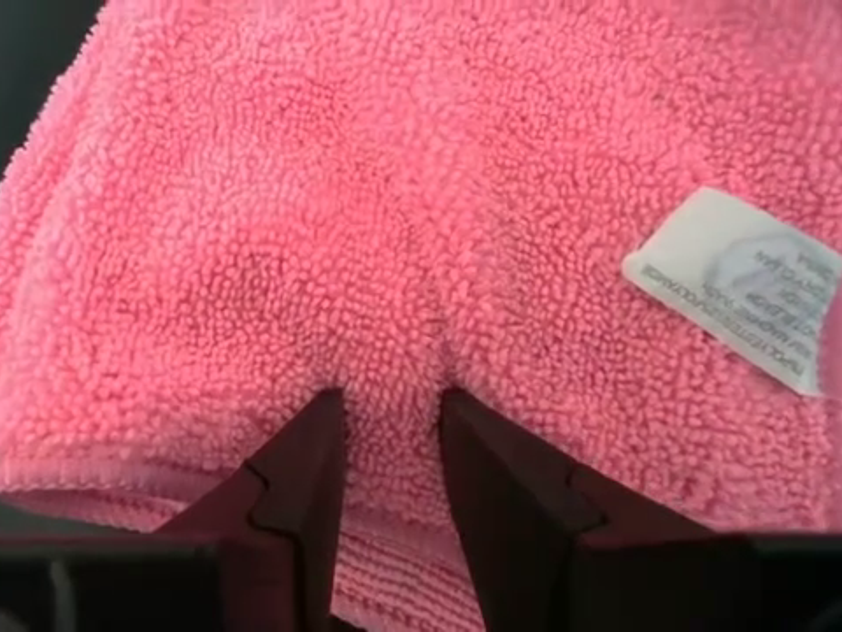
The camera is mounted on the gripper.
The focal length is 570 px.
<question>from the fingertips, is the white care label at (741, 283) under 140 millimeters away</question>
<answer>yes</answer>
